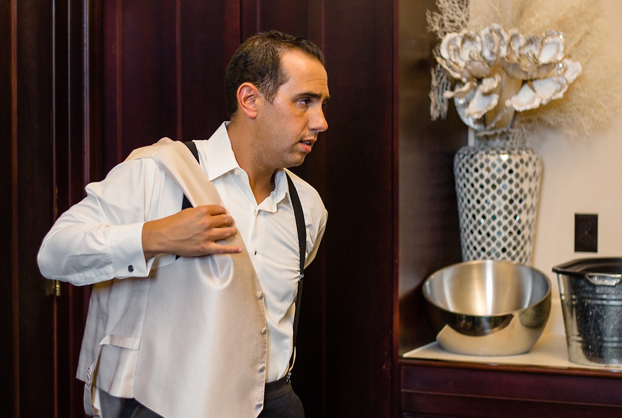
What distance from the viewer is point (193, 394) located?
183 cm

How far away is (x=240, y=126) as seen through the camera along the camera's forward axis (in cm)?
202

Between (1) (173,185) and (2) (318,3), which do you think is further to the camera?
(2) (318,3)

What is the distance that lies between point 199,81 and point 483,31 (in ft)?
2.78

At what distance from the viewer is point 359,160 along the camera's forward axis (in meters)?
2.64

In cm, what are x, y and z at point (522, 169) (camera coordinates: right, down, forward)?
(65, -12, 289)

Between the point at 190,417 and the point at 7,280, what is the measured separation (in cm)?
98

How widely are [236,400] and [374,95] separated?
1089mm

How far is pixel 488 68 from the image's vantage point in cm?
278

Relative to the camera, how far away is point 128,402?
193 cm

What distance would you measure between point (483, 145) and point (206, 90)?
90 cm

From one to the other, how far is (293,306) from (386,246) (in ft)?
2.02

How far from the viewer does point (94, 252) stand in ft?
5.76

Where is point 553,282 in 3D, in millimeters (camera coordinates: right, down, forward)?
(798, 242, 3098)

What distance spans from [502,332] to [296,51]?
43.6 inches

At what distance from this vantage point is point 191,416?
1829 millimetres

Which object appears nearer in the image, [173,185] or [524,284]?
[173,185]

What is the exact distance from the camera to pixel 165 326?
1873 mm

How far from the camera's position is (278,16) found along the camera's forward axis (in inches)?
105

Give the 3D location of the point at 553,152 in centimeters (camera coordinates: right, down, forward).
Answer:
(79, -18, 308)

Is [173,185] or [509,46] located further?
[509,46]
